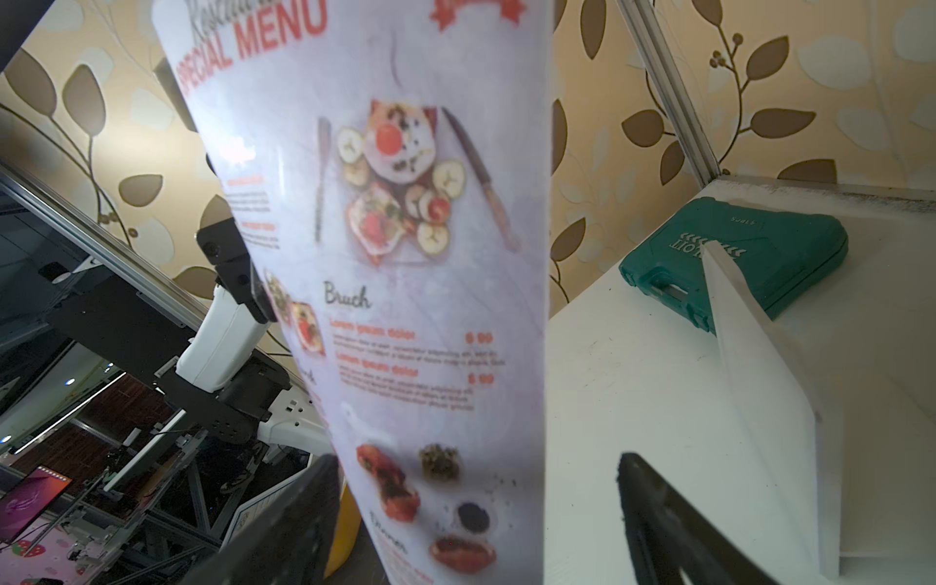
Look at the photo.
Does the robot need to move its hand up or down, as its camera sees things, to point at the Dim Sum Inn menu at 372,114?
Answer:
Up
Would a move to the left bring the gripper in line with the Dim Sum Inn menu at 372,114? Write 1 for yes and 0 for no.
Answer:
1
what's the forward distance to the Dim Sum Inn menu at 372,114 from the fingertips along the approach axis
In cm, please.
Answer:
0.6 cm
